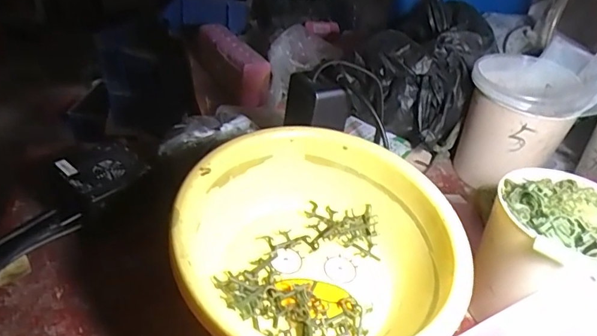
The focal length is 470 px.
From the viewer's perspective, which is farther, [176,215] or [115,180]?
[115,180]

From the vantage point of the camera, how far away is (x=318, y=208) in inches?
18.68

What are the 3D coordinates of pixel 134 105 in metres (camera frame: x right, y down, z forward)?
(-0.450, -0.172, 1.268)

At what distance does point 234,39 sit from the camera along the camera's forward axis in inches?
29.25

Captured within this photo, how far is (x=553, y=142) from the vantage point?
1.749ft

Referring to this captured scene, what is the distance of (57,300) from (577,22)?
107.7cm

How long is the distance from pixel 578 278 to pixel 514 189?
0.085 meters

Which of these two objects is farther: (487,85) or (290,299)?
(487,85)

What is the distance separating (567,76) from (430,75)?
15.3 cm

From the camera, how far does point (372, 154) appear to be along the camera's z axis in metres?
0.441

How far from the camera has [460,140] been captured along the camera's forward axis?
0.597 m

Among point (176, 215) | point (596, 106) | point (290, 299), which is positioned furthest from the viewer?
point (596, 106)

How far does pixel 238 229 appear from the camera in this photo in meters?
0.423

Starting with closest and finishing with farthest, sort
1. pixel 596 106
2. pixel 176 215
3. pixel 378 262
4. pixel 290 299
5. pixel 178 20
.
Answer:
pixel 176 215 → pixel 290 299 → pixel 378 262 → pixel 596 106 → pixel 178 20

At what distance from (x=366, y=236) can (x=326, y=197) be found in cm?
5.5

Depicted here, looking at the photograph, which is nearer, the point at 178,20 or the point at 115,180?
the point at 115,180

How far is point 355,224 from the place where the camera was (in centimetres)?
45.5

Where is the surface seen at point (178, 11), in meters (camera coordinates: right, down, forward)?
(-0.234, -0.305, 0.906)

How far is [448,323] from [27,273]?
0.342 m

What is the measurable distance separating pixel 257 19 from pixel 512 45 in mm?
484

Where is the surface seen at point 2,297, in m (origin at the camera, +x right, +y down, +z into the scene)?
(-0.243, 0.107, 0.377)

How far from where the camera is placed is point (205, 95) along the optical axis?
0.732 meters

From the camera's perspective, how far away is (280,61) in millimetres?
697
